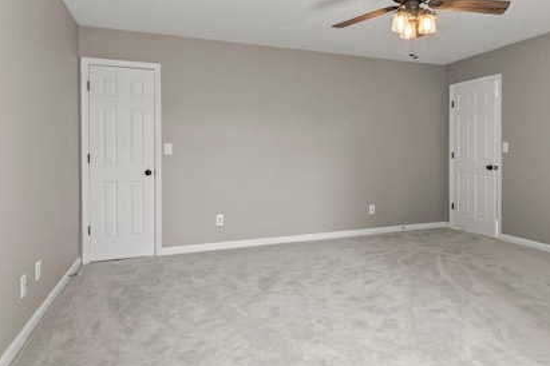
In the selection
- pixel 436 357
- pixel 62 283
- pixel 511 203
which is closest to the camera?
pixel 436 357

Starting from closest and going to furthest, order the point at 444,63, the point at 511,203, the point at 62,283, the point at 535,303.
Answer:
the point at 535,303 → the point at 62,283 → the point at 511,203 → the point at 444,63

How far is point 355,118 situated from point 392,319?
11.0 feet

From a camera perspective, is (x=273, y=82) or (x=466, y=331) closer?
(x=466, y=331)

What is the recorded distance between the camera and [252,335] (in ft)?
8.95

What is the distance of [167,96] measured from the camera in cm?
487

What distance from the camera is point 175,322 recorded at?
9.86ft

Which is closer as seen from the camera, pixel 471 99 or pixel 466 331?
pixel 466 331

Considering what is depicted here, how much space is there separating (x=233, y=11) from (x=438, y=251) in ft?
11.1

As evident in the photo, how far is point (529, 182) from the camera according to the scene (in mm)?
4593

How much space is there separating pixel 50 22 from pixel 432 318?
3.62m

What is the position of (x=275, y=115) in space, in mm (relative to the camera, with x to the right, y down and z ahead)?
(18, -868, 5254)

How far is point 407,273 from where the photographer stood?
386cm

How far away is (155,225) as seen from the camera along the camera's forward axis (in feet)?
16.1

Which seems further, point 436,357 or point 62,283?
point 62,283

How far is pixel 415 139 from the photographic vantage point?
5.89 m

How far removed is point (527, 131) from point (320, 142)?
2.58m

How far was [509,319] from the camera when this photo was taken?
268cm

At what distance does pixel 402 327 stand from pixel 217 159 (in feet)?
10.2

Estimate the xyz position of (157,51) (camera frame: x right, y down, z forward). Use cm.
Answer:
(-131, -151, 482)

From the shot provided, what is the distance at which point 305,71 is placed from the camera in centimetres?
535

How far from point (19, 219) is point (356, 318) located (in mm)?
2209

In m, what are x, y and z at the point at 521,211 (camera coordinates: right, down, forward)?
(3.02, 0.36, 4.72)
